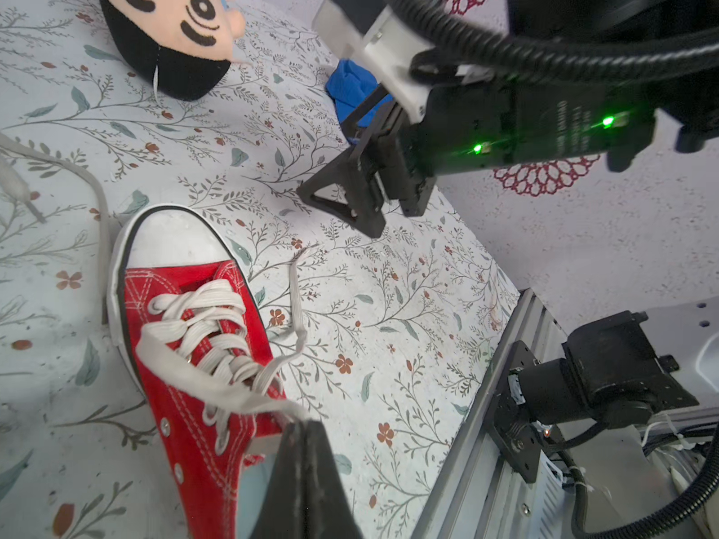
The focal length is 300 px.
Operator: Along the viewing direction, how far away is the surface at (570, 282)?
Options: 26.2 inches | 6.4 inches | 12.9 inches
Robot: 26.2 inches
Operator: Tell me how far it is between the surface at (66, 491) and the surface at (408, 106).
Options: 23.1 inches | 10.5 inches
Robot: 10.5 inches
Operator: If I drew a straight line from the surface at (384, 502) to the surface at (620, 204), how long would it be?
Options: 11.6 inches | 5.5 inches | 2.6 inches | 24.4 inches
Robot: 24.4 inches
